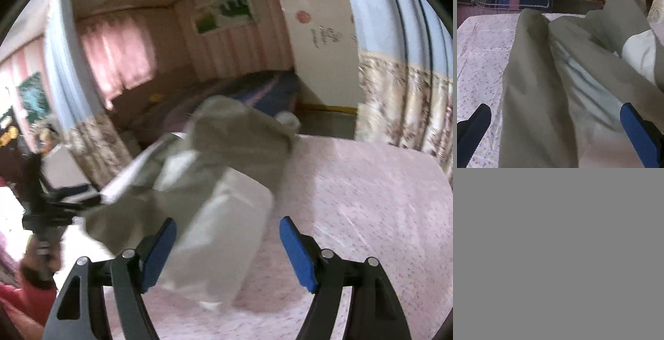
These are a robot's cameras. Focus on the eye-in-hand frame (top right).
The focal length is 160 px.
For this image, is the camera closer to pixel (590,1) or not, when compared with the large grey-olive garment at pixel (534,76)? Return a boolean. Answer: False
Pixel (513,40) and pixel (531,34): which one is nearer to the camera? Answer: Closer: pixel (531,34)
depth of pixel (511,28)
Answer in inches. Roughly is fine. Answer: Roughly 16 in.
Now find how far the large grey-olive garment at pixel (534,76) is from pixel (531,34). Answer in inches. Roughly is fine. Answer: I'd say 3 in.
